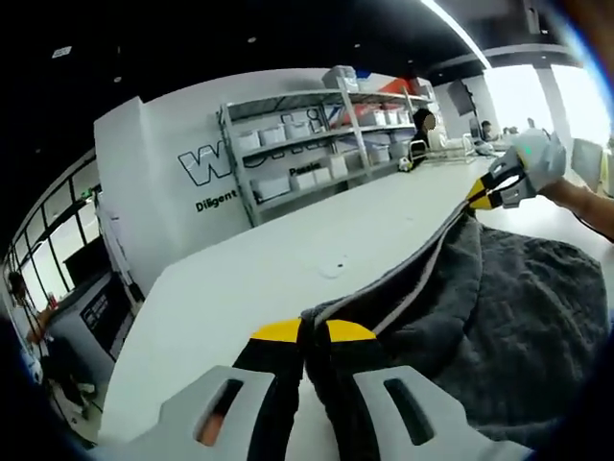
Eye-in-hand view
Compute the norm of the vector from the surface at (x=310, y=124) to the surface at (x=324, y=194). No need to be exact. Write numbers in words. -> one hundred eight centimetres
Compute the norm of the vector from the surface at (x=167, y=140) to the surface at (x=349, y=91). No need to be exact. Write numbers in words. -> two hundred forty-five centimetres
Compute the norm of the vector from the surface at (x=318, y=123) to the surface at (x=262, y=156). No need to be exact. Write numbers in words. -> one hundred five centimetres
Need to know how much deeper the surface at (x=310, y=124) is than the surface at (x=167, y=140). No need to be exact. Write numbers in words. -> ninety centimetres
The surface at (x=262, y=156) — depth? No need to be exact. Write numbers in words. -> two hundred forty-five centimetres
